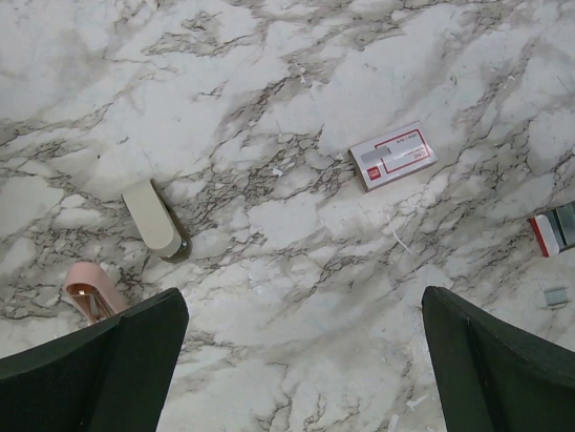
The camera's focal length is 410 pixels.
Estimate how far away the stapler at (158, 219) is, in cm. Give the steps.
Actual size ≈ 2.5 cm
Edge pixels: (139, 232), (170, 212)
Apparent size = √((170 − 139)² + (232 − 212)²) = 37 px
Distance = focal length × actual size ÷ apparent size = 410 × 2.5 ÷ 37 = 27.7 cm
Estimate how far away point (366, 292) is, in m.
0.344
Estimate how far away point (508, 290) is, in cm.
35.9
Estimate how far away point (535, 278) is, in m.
0.364
